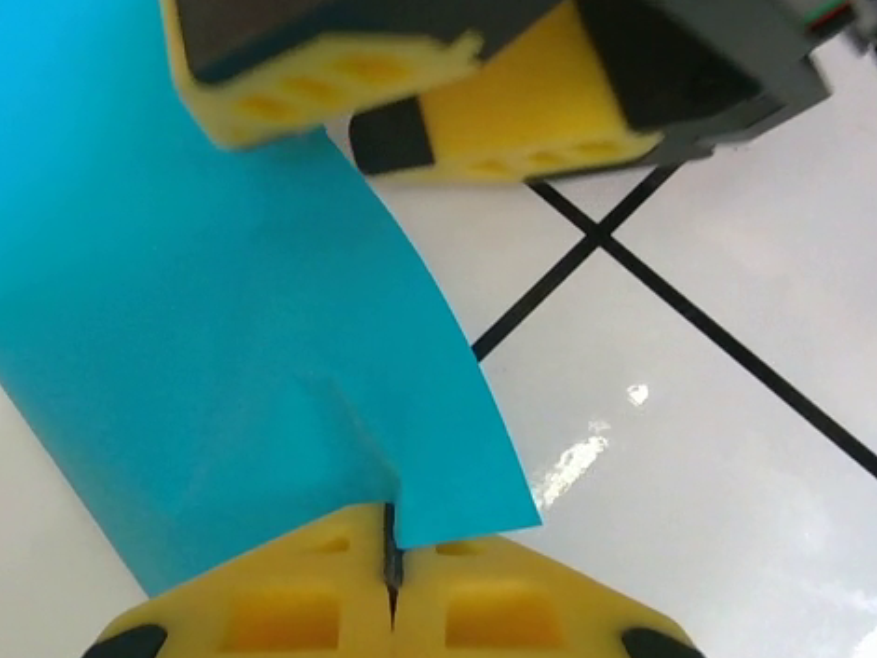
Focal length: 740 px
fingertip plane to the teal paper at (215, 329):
6.4 centimetres
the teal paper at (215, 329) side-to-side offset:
Left 3.7 centimetres
